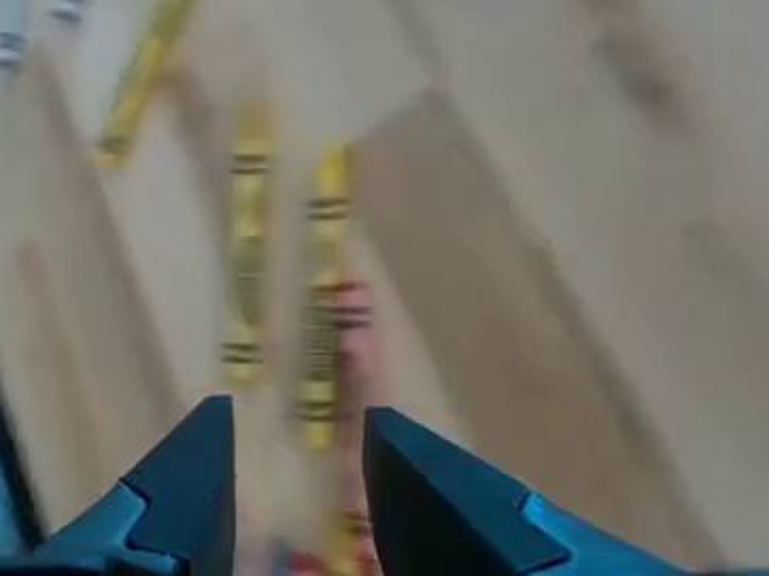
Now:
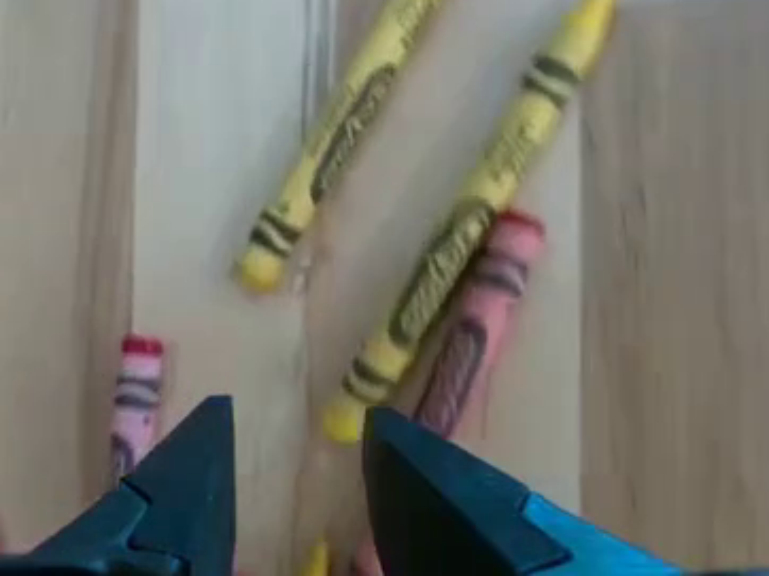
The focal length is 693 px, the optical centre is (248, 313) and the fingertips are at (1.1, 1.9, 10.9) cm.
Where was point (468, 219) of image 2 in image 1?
[322, 298]
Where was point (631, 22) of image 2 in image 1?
[354, 154]
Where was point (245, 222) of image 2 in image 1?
[218, 354]
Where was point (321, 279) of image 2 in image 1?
[274, 363]
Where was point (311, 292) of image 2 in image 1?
[272, 372]
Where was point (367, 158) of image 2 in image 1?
[266, 291]
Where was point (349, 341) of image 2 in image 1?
[299, 391]
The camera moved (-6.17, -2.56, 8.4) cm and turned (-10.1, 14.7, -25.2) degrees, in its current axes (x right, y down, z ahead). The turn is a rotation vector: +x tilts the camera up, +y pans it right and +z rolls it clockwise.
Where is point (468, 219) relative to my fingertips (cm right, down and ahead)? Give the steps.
Match in image 1: (322, 298)
Lens distortion: small
With the camera's turn undone = (322, 298) rotated by (10.1, -14.7, 25.2) degrees = (175, 172)
Shift in x = 175 - 468 = -293 px
Pixels from centre = 175 - 248 = -73 px
Depth = (focal length · move right - pixels from centre · move ahead) / shift = (693 · (-6.17) - (-73) · 8.4) / (-293) = (-4275.81 - (-613.2)) / (-293) = -3662.61 / (-293) = 12.5 cm
Right of the camera = (x - centre x) · depth / focal length = (468 - 248) · 12.5 / 693 = 4.0 cm
Down from the camera = (y - centre y) · depth / focal length = (219 - 313) · 12.5 / 693 = -1.7 cm
Offset = (right, down, depth) - fingertips = (4.0, -1.7, 12.5) - (1.1, 1.9, 10.9) = (2.9, -3.6, 1.6) cm
If I closed now, would that point be between the fingertips? no
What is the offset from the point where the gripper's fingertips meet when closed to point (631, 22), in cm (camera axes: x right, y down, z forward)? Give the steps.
Match in image 1: (354, 154)
Lens distortion: small
With the camera's turn undone = (354, 154) rotated by (10.1, -14.7, 25.2) degrees = (268, 51)
Shift in x = 268 - 631 = -363 px
Pixels from centre = 268 - 248 = 20 px
Depth = (focal length · move right - pixels from centre · move ahead) / shift = (693 · (-6.17) - 20 · 8.4) / (-363) = (-4275.81 - 168) / (-363) = -4443.81 / (-363) = 12.2 cm
Right of the camera = (x - centre x) · depth / focal length = (631 - 248) · 12.2 / 693 = 6.7 cm
Down from the camera = (y - centre y) · depth / focal length = (22 - 313) · 12.2 / 693 = -5.1 cm
Offset = (right, down, depth) - fingertips = (6.7, -5.1, 12.2) - (1.1, 1.9, 10.9) = (5.6, -7.0, 1.3) cm
If I closed now, would that point be between the fingertips? no
